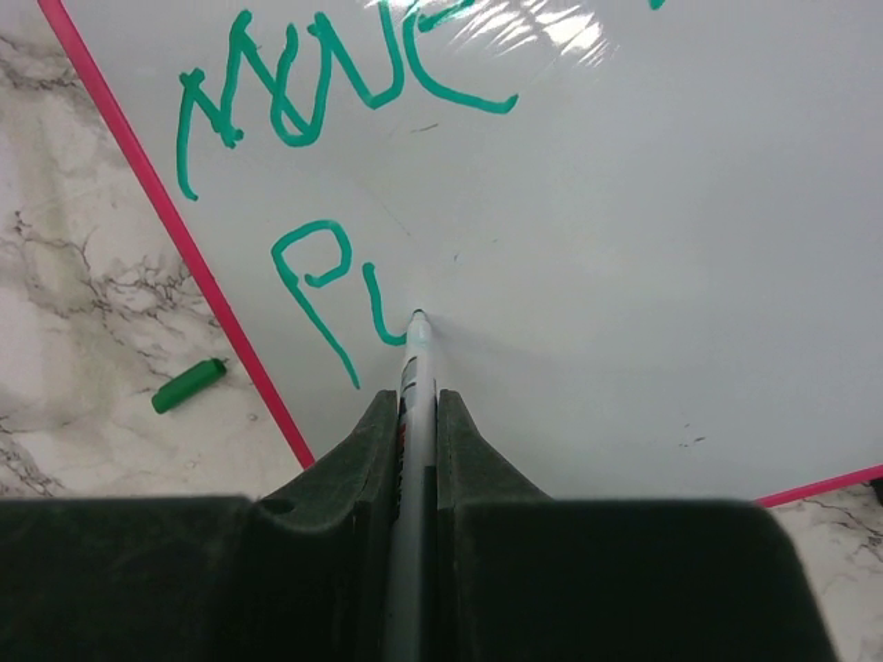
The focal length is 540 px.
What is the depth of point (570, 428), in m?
0.21
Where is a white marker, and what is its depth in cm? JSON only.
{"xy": [418, 393], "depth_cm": 13.8}
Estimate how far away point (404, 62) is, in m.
0.15
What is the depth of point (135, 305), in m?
0.31
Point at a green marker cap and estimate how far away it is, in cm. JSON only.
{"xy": [207, 371], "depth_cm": 29.1}
